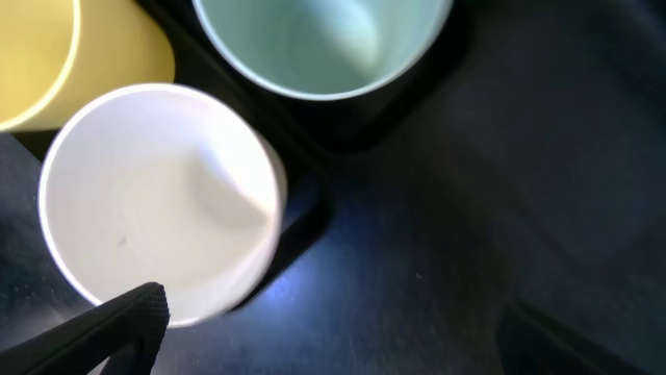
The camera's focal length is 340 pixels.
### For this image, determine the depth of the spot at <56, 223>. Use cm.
About 10 cm from the camera.

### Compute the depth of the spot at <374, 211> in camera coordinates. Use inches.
Roughly 8 in from the viewpoint.

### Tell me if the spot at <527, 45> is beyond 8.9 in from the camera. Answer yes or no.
No

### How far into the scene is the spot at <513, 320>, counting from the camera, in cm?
It's roughly 9 cm from the lens.

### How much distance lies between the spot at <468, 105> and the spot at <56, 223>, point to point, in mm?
About 188 mm.

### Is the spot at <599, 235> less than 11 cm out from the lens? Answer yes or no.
No

